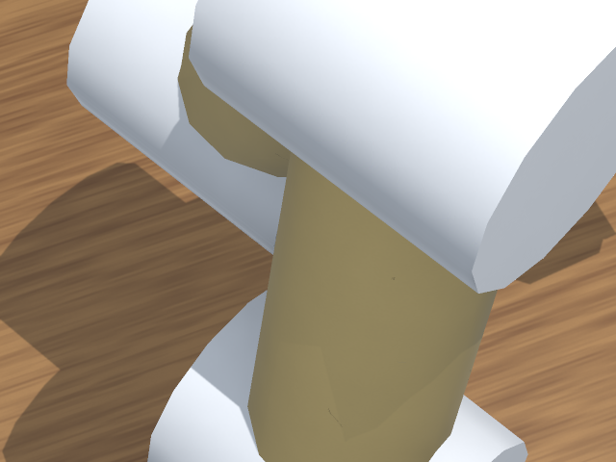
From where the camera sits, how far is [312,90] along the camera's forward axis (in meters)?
0.518

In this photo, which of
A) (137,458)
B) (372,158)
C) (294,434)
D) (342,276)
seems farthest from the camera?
(137,458)

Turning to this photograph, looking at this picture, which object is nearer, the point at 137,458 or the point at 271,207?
the point at 271,207

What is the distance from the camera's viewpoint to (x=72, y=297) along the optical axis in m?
0.952

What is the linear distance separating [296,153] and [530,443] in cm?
39.7

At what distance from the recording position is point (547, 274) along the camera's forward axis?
3.136 ft

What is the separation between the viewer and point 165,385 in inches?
36.67

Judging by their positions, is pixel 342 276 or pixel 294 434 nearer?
pixel 342 276

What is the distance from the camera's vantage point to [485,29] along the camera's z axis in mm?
498

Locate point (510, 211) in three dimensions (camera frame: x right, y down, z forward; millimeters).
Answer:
(48, -5, 510)

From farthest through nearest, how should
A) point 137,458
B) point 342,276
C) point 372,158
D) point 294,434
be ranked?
1. point 137,458
2. point 294,434
3. point 342,276
4. point 372,158

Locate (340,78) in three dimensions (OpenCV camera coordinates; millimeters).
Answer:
(8, -36, 512)

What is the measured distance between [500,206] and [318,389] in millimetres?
139

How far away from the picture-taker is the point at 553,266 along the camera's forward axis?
95.8cm

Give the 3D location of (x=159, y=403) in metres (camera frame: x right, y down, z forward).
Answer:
(-0.064, 0.075, 0.927)

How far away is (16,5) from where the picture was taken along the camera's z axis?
1.026m

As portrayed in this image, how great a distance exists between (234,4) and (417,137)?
0.190 feet

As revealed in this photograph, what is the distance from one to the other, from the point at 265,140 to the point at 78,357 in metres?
0.345

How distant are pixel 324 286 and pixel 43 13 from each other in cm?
47.3

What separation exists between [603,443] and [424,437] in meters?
0.285

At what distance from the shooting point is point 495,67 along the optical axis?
0.496 metres

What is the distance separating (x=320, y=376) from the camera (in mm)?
618

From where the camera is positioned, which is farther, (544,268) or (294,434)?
(544,268)
